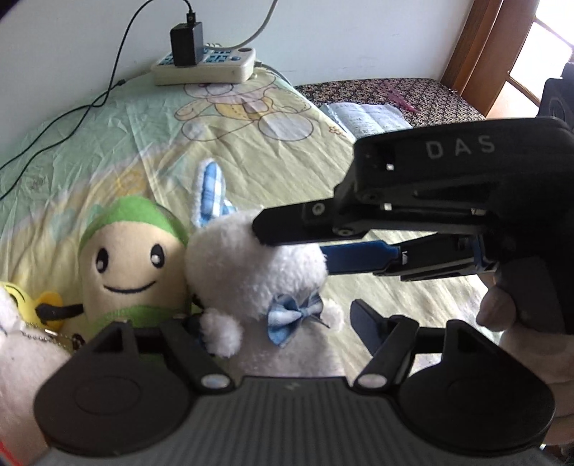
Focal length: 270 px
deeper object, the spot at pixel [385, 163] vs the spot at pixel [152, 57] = spot at pixel [152, 57]
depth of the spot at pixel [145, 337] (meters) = 0.080
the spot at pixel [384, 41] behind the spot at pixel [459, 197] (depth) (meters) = 0.535
